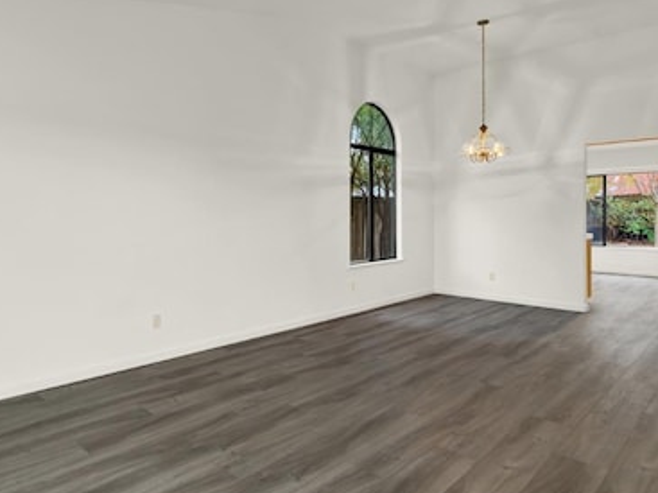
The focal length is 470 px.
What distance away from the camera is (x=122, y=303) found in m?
3.82

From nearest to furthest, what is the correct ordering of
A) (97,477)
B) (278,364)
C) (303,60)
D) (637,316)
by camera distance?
(97,477) < (278,364) < (303,60) < (637,316)

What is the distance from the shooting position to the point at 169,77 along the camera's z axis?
4.00 metres

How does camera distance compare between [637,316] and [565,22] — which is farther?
[637,316]

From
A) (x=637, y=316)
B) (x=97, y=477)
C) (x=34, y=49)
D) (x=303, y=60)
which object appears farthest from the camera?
(x=637, y=316)

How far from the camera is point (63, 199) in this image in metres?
3.43

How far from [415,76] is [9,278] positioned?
232 inches

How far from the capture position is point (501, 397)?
3562 mm

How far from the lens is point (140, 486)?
2.30 metres

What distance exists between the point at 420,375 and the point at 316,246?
2.05 m

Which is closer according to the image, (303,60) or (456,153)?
(303,60)

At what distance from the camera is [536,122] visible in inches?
259

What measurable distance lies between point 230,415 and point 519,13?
15.4 feet

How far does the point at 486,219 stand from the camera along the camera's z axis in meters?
7.08

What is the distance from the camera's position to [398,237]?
6.90m

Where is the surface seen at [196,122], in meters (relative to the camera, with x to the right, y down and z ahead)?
(-1.26, -1.16, 4.22)

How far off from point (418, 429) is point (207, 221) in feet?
8.33

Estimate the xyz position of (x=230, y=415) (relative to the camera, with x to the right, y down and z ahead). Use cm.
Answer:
(-67, 110, 312)

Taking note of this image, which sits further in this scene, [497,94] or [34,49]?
[497,94]

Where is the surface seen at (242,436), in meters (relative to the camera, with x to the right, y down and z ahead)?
(-0.53, 1.12, 2.84)

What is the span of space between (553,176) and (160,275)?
16.9 ft

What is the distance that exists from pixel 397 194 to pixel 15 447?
5495 millimetres

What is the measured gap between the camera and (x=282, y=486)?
236cm
